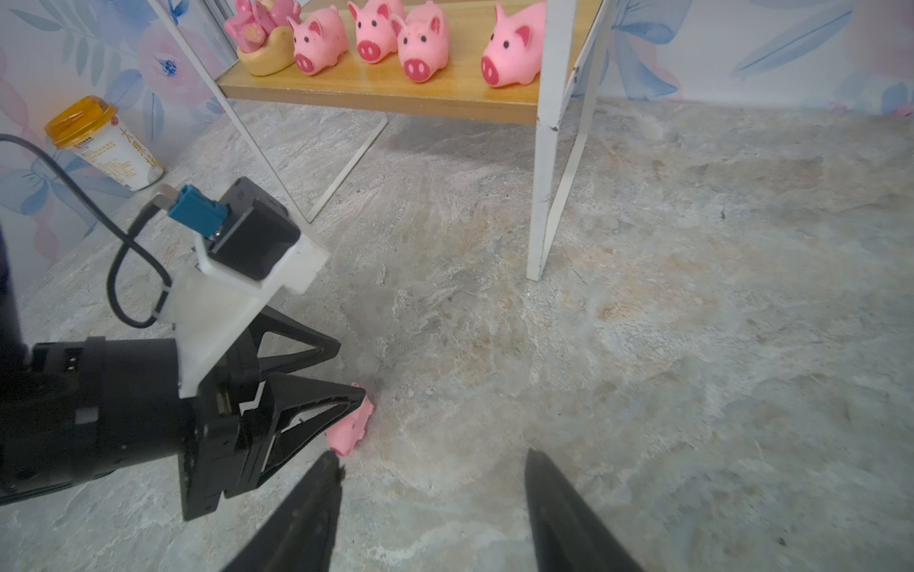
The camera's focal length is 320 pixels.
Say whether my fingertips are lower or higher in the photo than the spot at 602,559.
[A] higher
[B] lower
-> A
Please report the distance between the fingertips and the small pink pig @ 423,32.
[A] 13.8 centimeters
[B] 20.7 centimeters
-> B
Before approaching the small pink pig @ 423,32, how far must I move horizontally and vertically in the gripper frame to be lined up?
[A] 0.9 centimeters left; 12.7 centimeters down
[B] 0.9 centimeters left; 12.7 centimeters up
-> B
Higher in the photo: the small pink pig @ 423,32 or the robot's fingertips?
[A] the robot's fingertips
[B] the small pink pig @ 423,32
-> B
